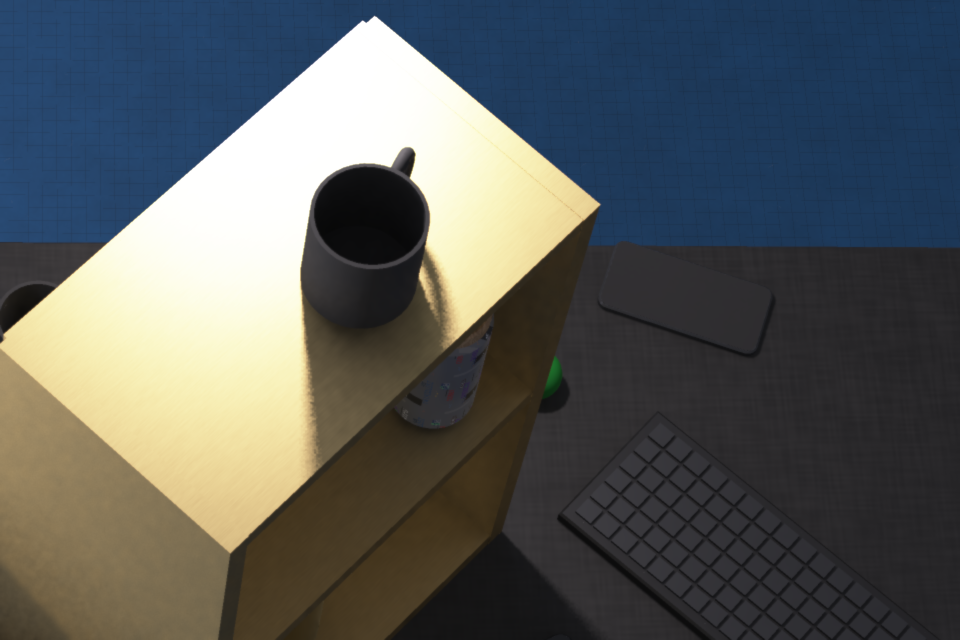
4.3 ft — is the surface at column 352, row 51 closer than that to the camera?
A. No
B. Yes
A
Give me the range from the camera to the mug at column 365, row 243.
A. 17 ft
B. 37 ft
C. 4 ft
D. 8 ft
D
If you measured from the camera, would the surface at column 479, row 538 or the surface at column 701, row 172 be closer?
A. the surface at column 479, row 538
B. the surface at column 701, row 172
A
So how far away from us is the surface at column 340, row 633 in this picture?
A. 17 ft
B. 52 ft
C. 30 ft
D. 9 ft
D
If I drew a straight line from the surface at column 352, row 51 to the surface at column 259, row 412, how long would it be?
1 ft
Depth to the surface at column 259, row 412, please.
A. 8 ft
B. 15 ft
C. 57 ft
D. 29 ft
A
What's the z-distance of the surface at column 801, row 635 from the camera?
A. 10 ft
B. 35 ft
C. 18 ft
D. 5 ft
A
